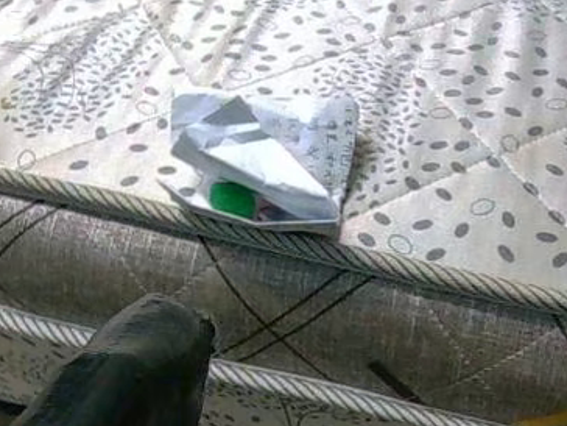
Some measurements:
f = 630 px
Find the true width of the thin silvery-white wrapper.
7.2 centimetres
